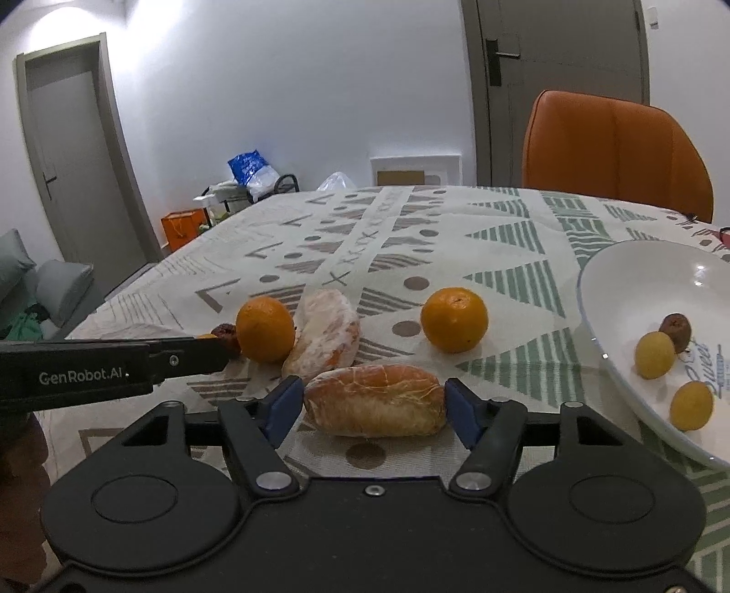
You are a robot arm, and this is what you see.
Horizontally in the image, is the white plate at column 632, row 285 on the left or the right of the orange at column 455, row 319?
right
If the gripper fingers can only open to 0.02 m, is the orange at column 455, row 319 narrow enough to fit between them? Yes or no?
no
